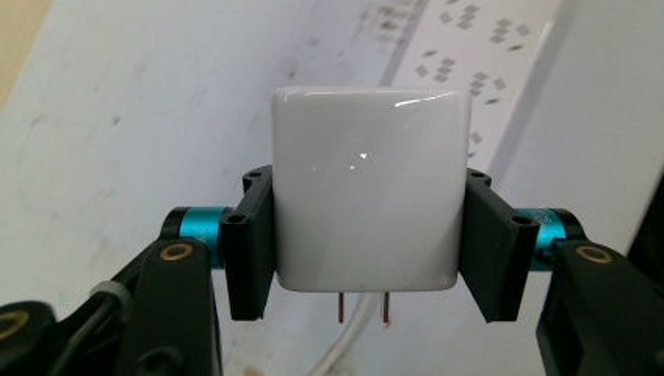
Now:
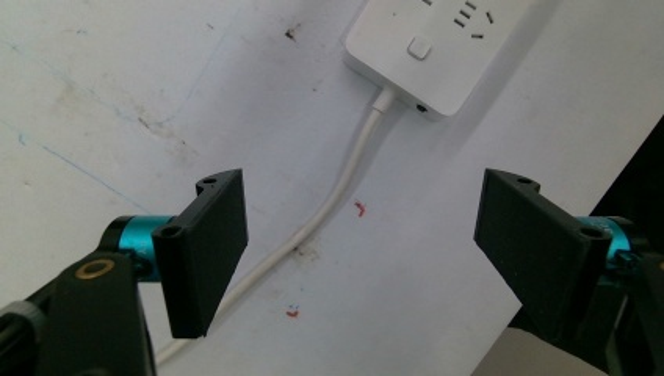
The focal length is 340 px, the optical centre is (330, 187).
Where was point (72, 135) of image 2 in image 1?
hidden
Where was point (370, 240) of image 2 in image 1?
[401, 349]
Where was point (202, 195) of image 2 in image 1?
on the gripper
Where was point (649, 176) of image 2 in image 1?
[656, 247]
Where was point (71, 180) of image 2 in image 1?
hidden
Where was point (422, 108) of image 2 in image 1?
hidden
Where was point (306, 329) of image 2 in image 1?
out of view
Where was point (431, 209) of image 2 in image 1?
[454, 309]
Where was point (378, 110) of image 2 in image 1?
hidden
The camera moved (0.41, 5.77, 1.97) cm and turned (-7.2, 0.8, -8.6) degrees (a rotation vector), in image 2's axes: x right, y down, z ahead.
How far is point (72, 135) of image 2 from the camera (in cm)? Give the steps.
Same point in image 1: hidden, so can't triangulate
Depth ~ 25.1 cm
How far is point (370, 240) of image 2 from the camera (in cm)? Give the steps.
Same point in image 1: (401, 349)
Lens distortion: small
Corrected for the turn = (401, 349) rotated by (7.2, -0.8, 8.6) degrees = (372, 307)
Shift in y = 307 - 240 = 67 px
Pixels from centre = 307 - 187 = 120 px
Depth = (focal length * move down - pixels from centre * move ahead) / shift = (340 * 5.77 - 120 * 1.97) / 67 = (1961.8 - 236.4) / 67 = 1725.4 / 67 = 25.8 cm
